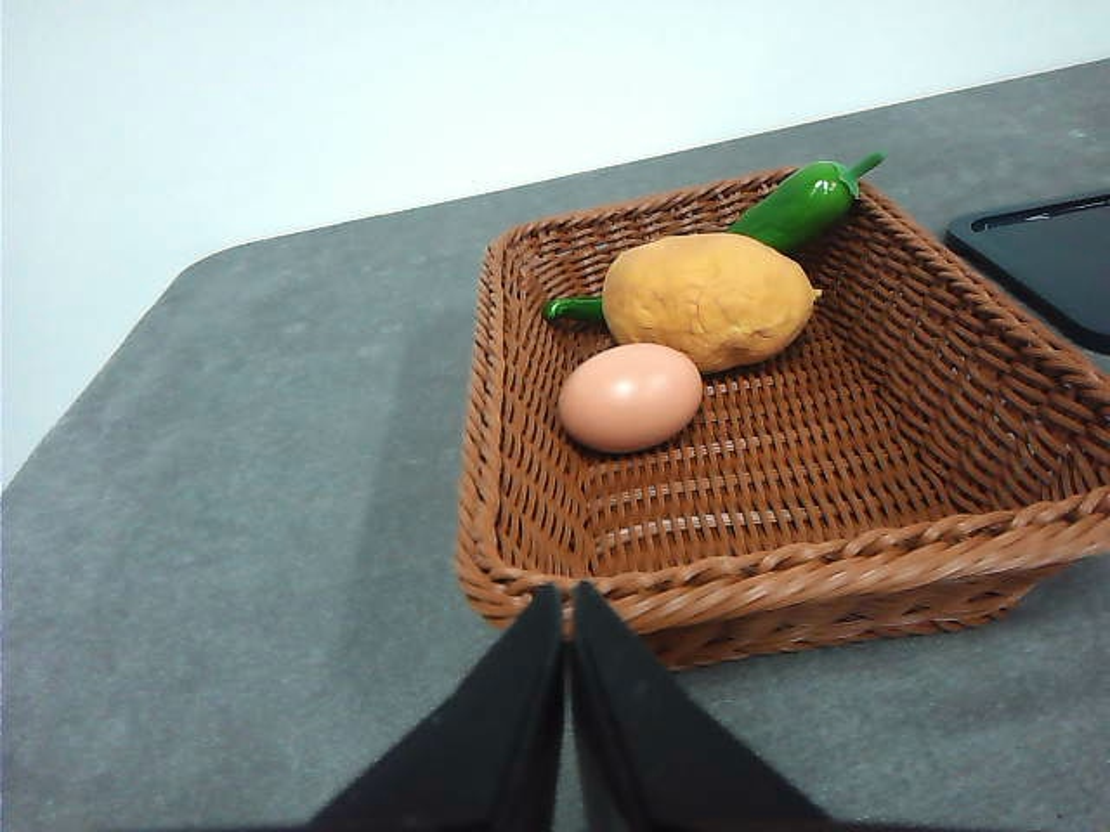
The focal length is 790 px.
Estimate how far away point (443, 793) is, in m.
0.071
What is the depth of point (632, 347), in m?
0.324
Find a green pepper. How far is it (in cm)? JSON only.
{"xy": [798, 205], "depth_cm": 37.8}
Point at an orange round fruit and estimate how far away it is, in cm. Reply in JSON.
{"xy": [708, 299], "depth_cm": 33.1}
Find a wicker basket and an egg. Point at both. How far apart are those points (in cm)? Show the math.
Wicker basket: at (503, 401), depth ≈ 28.8 cm
Egg: at (632, 397), depth ≈ 30.8 cm
Offset across the image ≈ 4.9 cm
Depth offset = 30.8 - 28.8 = 2.0 cm
Total distance = √(offset across the image² + depth offset²) = √(4.9² + 2.0²) = 5.3 cm
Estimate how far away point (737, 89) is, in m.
0.694
